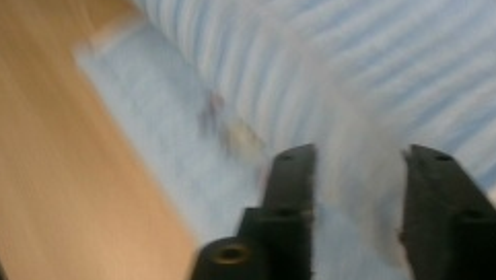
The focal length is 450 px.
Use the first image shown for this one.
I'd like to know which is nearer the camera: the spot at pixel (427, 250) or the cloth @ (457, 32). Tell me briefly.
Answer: Going with the spot at pixel (427, 250).
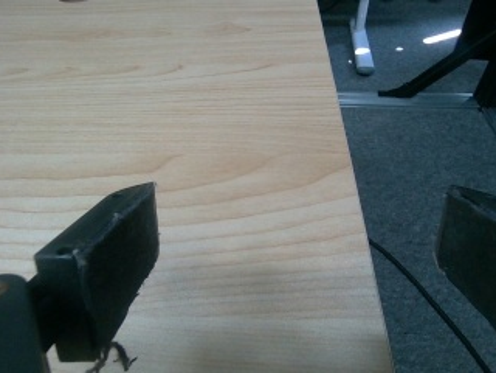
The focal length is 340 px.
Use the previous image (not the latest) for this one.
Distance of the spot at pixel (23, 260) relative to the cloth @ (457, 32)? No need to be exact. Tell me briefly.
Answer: Somewhere around 27 cm.
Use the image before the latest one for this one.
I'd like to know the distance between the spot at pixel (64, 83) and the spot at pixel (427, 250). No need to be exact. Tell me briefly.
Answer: The distance is about 28 cm.
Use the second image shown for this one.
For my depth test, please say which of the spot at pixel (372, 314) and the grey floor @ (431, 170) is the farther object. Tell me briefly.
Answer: My answer is the grey floor @ (431, 170).
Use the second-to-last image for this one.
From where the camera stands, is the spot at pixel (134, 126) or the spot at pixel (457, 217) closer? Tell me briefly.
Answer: The spot at pixel (457, 217), it seems.
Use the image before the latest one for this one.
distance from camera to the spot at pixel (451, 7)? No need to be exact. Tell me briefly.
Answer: Somewhere near 26 cm.
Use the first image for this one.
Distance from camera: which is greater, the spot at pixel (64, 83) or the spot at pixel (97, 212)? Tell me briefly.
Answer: The spot at pixel (64, 83) sits farther back.
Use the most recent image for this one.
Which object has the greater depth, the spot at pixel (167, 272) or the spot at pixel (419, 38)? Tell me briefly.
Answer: The spot at pixel (419, 38) lies farther out.
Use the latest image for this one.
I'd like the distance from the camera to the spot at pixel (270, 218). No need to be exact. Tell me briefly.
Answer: I'd say 15 cm.
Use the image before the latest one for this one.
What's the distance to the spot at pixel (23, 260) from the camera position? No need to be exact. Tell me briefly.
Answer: 25 cm or so.
